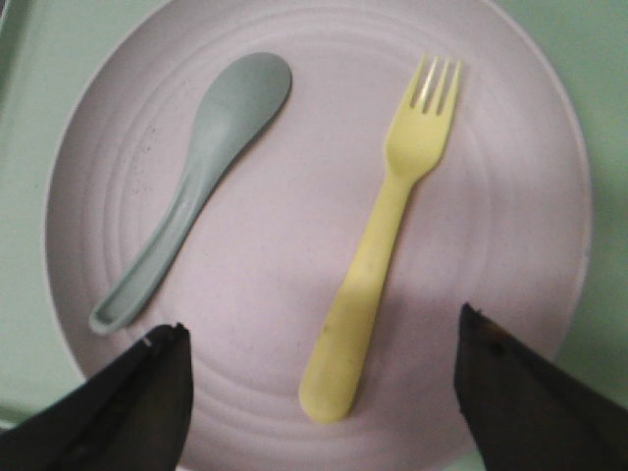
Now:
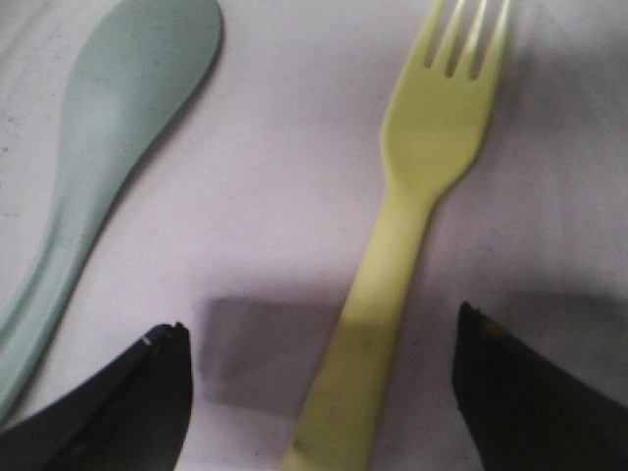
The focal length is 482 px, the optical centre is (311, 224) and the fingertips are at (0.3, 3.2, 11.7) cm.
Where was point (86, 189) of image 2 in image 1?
[205, 169]
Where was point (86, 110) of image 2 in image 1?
[210, 121]
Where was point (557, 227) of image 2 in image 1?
[486, 216]
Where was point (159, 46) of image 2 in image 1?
[256, 87]
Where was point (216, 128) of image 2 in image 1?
[283, 139]
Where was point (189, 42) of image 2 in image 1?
[273, 87]
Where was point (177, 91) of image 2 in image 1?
[263, 115]
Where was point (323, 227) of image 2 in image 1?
[346, 200]
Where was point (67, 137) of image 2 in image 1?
[196, 136]
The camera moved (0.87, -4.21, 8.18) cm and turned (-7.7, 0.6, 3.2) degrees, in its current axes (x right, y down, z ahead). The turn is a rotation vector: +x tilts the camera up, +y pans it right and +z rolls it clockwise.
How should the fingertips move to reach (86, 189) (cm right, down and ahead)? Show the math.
Same point in image 1: (205, 169)
Lens distortion: small
With the camera's turn undone = (205, 169) rotated by (7.7, -0.6, -3.2) degrees = (192, 108)
Shift in x = 192 - 86 = 106 px
Pixels from centre = 192 - 311 = -119 px
Depth = (focal length × move right - pixels from centre × move ahead) / shift = (482 × 0.87 - (-119) × 8.18) / 106 = (419.34 - (-973.42)) / 106 = 1392.76 / 106 = 13.1 cm
Right of the camera = (x - centre x) × depth / focal length = (86 - 311) × 13.1 / 482 = -6.1 cm
Down from the camera = (y - centre y) × depth / focal length = (189 - 224) × 13.1 / 482 = -1.0 cm
Offset = (right, down, depth) - fingertips = (-6.1, -1.0, 13.1) - (0.3, 3.2, 11.7) = (-6.4, -4.2, 1.4) cm
If I closed now, would that point be between the fingertips? no
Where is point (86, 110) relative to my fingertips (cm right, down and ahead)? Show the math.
Same point in image 1: (210, 121)
Lens distortion: small
With the camera's turn undone = (210, 121) rotated by (7.7, -0.6, -3.2) degrees = (193, 57)
Shift in x = 193 - 86 = 107 px
Pixels from centre = 193 - 311 = -118 px
Depth = (focal length × move right - pixels from centre × move ahead) / shift = (482 × 0.87 - (-118) × 8.18) / 107 = (419.34 - (-965.24)) / 107 = 1384.58 / 107 = 12.9 cm
Right of the camera = (x - centre x) × depth / focal length = (86 - 311) × 12.9 / 482 = -6.0 cm
Down from the camera = (y - centre y) × depth / focal length = (110 - 224) × 12.9 / 482 = -3.1 cm
Offset = (right, down, depth) - fingertips = (-6.0, -3.1, 12.9) - (0.3, 3.2, 11.7) = (-6.3, -6.3, 1.2) cm
If I closed now, would that point be between the fingertips? no
